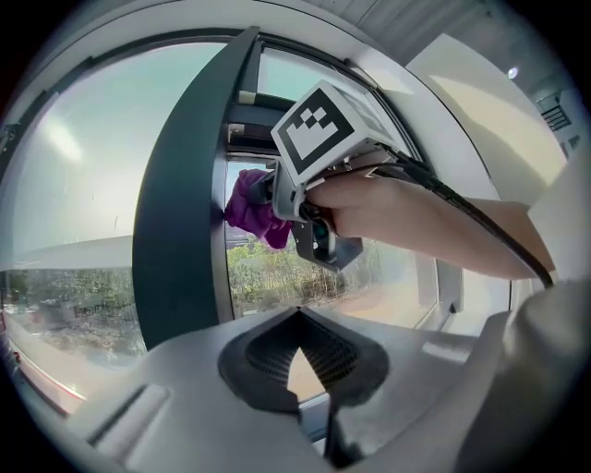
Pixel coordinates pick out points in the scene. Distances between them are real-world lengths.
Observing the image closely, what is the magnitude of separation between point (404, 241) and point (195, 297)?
19.3 cm

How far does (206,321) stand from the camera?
0.297 feet

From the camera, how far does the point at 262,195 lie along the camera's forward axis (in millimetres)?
170

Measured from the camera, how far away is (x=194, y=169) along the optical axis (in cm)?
10.9

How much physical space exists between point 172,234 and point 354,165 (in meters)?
0.18

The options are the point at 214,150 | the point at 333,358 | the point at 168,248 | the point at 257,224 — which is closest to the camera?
the point at 333,358

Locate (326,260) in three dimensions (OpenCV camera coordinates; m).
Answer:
(0.031, 0.023, 0.149)

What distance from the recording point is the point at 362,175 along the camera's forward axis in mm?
124

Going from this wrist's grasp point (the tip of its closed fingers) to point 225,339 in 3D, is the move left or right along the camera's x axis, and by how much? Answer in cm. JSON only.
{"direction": "left", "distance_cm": 3.7}

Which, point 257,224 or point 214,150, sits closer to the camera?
point 214,150

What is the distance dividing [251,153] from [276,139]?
187 millimetres

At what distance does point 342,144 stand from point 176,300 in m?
0.18

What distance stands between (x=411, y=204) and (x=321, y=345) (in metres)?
0.14

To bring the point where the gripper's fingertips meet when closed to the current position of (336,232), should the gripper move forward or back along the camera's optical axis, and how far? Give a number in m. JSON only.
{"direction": "forward", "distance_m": 0.038}

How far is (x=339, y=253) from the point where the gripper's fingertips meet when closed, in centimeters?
6.9

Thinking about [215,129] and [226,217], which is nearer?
[215,129]

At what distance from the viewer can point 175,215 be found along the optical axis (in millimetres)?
97

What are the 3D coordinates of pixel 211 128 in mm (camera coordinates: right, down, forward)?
(-101, -127, 121)

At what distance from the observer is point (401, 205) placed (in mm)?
111

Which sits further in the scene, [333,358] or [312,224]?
[312,224]

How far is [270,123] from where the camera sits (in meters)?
0.21

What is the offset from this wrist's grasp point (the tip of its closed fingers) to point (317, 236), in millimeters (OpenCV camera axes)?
(13, -55, 42)

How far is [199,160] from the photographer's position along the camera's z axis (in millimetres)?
111

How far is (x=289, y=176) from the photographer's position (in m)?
0.12

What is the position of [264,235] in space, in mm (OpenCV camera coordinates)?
(-54, -6, 222)

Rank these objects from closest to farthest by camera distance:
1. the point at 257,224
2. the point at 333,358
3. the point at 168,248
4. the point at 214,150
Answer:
the point at 333,358 < the point at 168,248 < the point at 214,150 < the point at 257,224
